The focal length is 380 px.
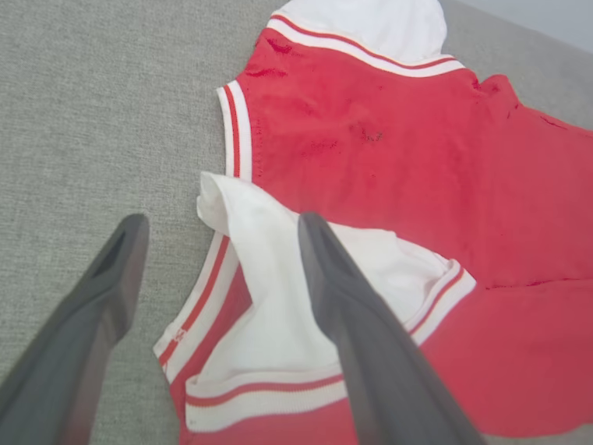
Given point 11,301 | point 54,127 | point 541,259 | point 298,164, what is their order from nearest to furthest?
point 11,301
point 54,127
point 298,164
point 541,259

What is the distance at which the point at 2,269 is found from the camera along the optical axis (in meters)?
0.148

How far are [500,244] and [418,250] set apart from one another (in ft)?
0.310

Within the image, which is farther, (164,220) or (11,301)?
(164,220)

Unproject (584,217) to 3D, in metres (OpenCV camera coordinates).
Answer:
(0.217, -0.004, 0.321)

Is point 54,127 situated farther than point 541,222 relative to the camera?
No

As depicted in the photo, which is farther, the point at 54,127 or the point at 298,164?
the point at 298,164

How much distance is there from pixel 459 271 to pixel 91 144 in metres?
0.203

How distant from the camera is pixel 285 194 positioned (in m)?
0.216

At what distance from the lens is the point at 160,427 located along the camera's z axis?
0.158 meters

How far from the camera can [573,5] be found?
0.630 m

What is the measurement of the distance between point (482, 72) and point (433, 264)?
22.6 cm

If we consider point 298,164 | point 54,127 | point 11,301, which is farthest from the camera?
point 298,164

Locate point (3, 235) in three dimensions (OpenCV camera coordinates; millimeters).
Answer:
(-130, 7, 152)

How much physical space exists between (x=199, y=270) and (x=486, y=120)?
9.72 inches

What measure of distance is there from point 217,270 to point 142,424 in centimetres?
7.2

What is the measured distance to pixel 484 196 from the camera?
0.281 metres

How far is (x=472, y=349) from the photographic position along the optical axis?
9.24 inches

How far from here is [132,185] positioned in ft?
0.602

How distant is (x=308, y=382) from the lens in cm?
16.8

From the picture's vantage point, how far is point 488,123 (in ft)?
1.010

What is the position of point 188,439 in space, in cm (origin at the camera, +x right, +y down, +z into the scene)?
(-4.5, 8.9, 15.7)

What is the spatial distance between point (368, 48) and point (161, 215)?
19.5 centimetres
